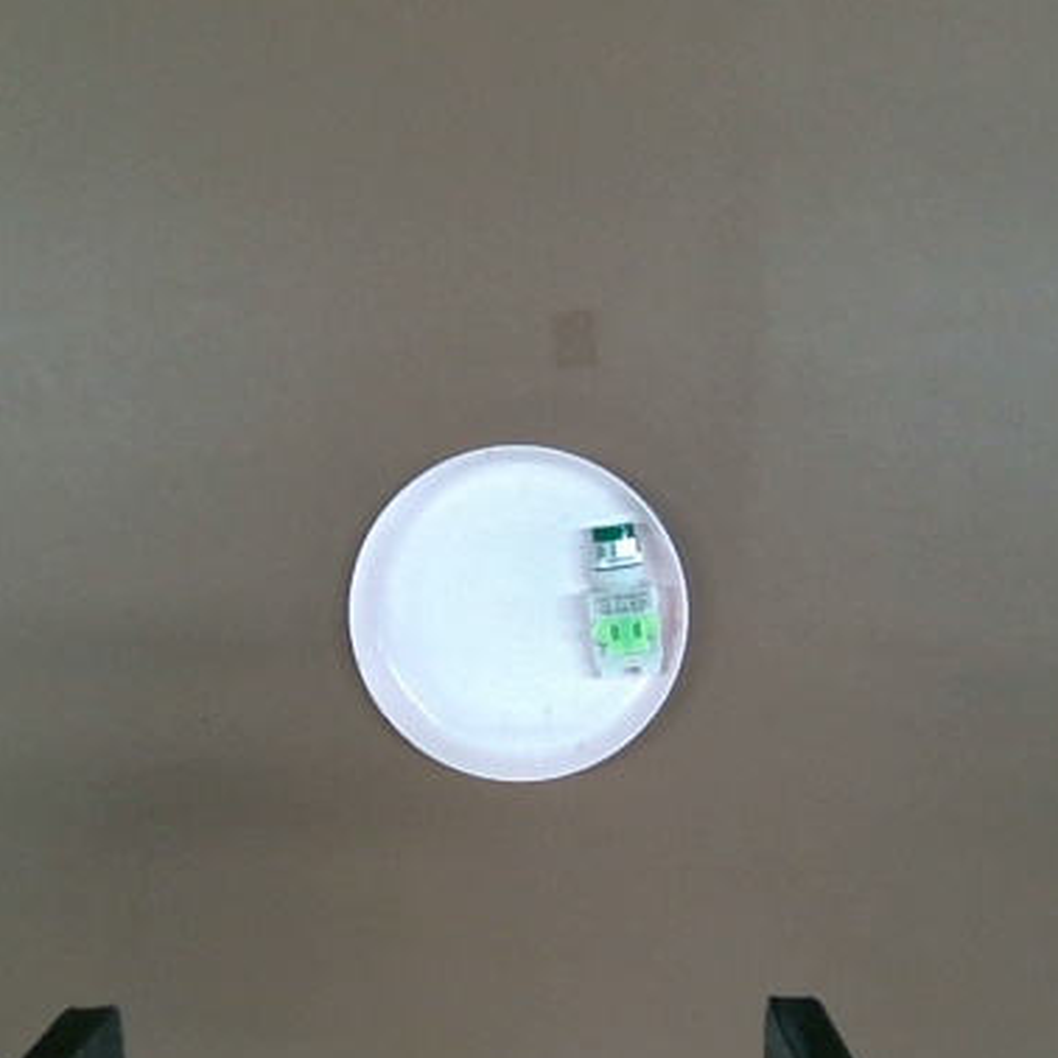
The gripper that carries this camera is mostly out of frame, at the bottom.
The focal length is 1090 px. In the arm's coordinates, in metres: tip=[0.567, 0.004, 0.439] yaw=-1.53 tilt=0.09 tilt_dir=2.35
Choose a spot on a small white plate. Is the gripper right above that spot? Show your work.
Small white plate: at (471, 645)
Spot straight below the gripper: (556, 606)
Error right in the image ≈ -0.047 m
Error up in the image ≈ -0.021 m
Image right, in the arm's axes = (cos(yaw), sin(yaw)) = (cos(-1.53), sin(-1.53)) = (0.041, -0.999)
Image up, in the arm's axes = (-sin(yaw), cos(yaw)) = (0.999, 0.041)
Move = error right * image right + error up * image up = -0.047 * (0.041, -0.999) + (-0.021) * (0.999, 0.041) = (-0.023, 0.046) m
New position = tip + move = (0.567, 0.004) + (-0.023, 0.046) = (0.544, 0.050) m
Length of the move = sqrt((-0.023)^2 + 0.046^2) = 0.051 m
Lined up (within 0.02 m)? 0.051 >= 0.02, so no
